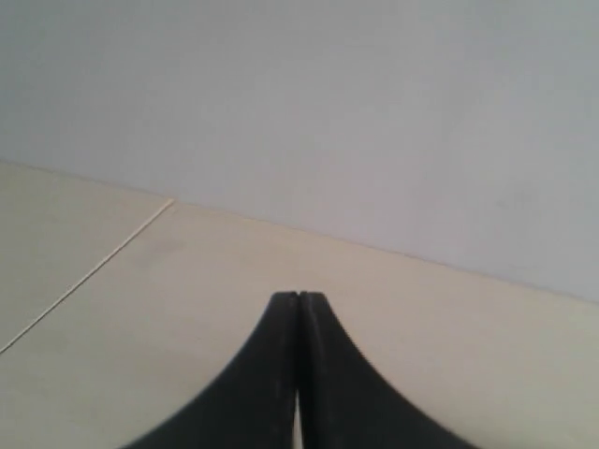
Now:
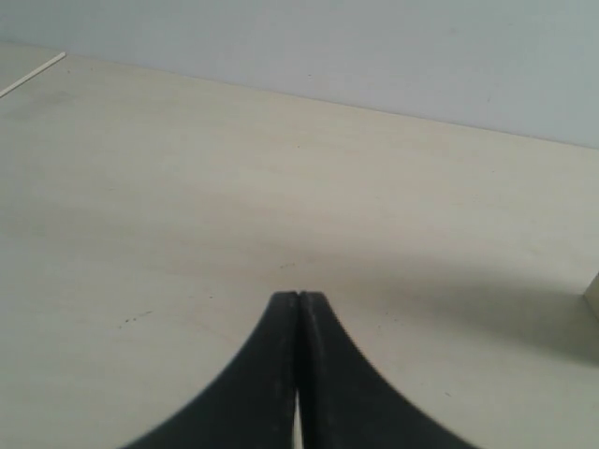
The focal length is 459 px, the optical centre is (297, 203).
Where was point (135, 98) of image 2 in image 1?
[227, 245]
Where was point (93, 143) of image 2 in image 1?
[195, 290]
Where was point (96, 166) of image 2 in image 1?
[198, 313]
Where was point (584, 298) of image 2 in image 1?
out of view
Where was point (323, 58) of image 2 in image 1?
[383, 217]
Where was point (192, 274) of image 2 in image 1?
hidden
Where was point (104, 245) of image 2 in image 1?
hidden
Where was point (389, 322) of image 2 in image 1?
out of view
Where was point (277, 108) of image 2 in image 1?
[342, 257]
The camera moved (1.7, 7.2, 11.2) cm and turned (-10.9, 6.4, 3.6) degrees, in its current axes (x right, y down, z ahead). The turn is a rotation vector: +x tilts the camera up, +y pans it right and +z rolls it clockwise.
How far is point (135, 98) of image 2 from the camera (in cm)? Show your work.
Match in image 1: (227, 245)
Lens distortion: small
With the camera's turn undone = (227, 245) rotated by (10.9, -6.4, -3.6) degrees = (173, 163)
Shift in y = 163 − 98 = 65 px
Pixels from centre = 163 − 203 = -40 px
Depth = (focal length × move down − pixels from centre × move ahead) / shift = (459 × 7.2 − (-40) × 11.2) / 65 = (3304.8 − (-448)) / 65 = 3752.8 / 65 = 57.7 cm
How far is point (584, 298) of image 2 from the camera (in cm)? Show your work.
Match in image 1: out of view, so can't triangulate
Depth by eye ≈ 40.3 cm
